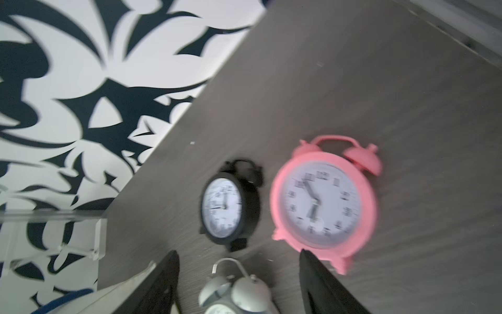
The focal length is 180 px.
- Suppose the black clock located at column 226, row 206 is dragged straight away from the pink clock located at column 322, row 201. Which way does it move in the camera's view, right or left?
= left
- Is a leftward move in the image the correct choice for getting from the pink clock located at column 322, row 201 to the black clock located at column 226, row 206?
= yes
